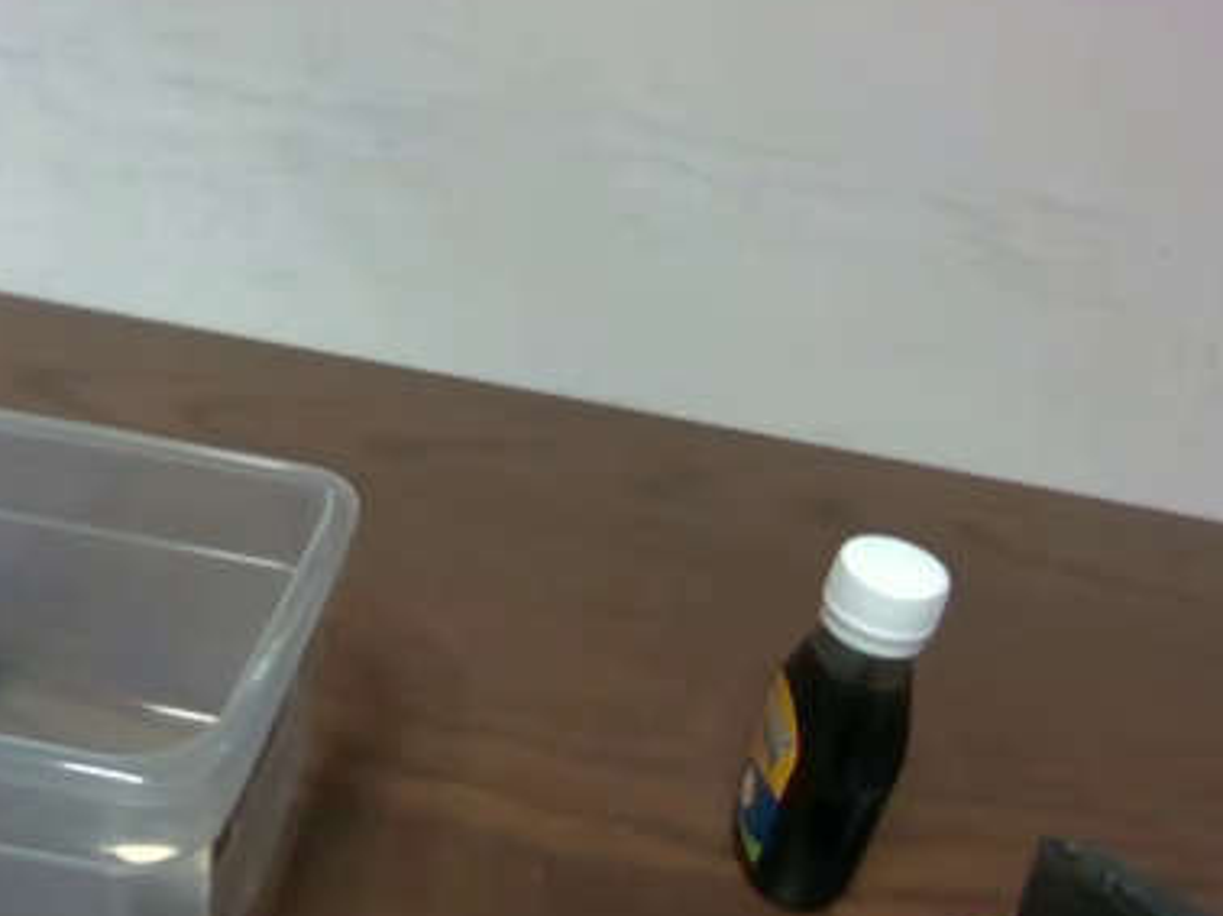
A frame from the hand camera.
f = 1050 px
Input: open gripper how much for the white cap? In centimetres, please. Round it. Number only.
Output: 3
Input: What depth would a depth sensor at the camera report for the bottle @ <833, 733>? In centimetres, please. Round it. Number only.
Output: 29
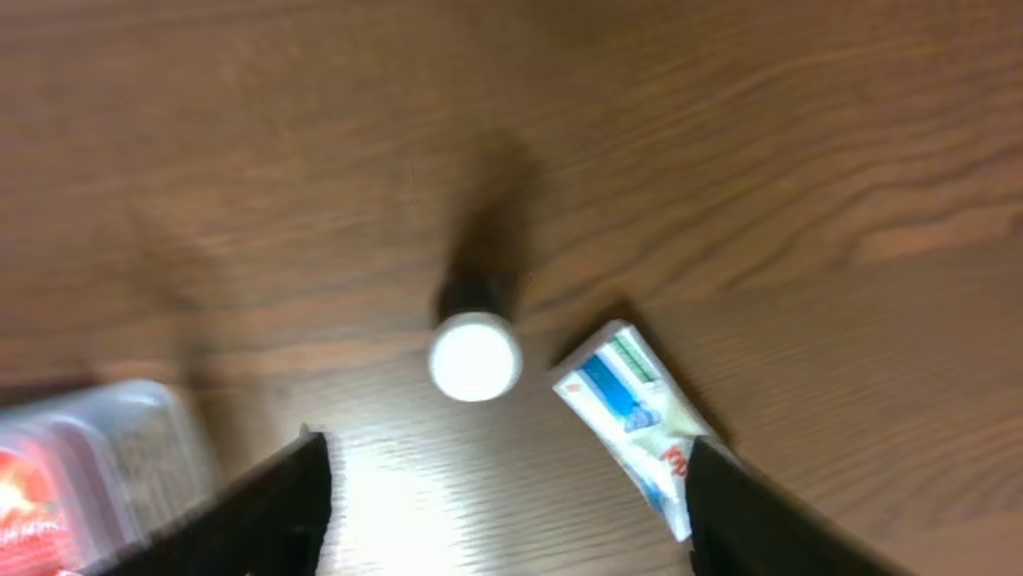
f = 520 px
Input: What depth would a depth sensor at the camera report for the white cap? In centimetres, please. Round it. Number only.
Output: 18
